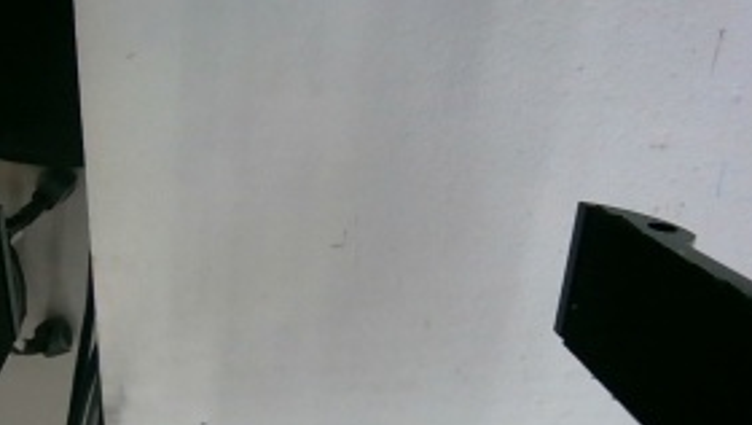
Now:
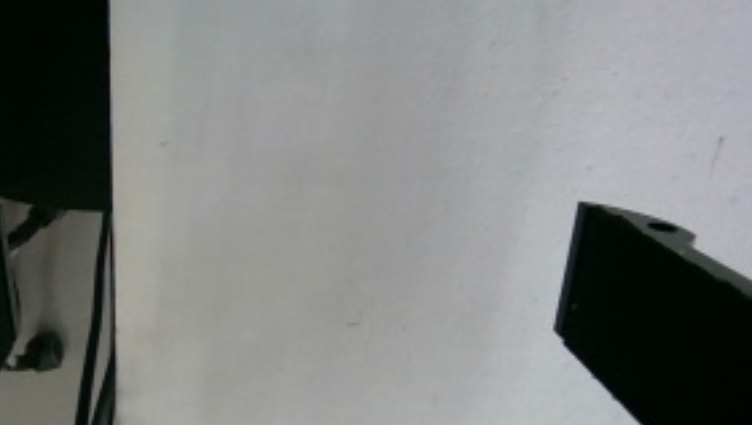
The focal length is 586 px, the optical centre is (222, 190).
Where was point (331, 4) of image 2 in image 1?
out of view
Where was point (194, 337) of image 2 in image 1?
[172, 266]
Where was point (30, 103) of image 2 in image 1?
[11, 52]
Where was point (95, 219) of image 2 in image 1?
hidden
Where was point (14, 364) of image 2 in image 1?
[23, 348]
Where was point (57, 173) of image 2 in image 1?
[42, 125]
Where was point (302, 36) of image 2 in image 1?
out of view
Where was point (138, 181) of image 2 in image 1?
[107, 102]
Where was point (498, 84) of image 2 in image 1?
out of view
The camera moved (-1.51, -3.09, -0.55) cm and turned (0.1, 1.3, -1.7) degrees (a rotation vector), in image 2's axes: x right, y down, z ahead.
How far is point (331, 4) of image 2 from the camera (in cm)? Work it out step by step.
In image 1: out of view, so can't triangulate
Depth ≈ 21.1 cm
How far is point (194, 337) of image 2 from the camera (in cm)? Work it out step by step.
In image 1: (172, 266)
Lens distortion: small
With the camera's turn undone = (172, 266) rotated by (-0.1, -1.3, 1.7) degrees = (156, 265)
Parallax in y = 265 − 337 = -72 px
Pixels from centre = 265 − 190 = 75 px
Depth = (focal length × move down − pixels from centre × move ahead) ÷ parallax = (586 × (-3.09) − 75 × (-0.55)) ÷ (-72) = (-1810.74 − (-41.25)) ÷ (-72) = -1769.49 ÷ (-72) = 24.6 cm
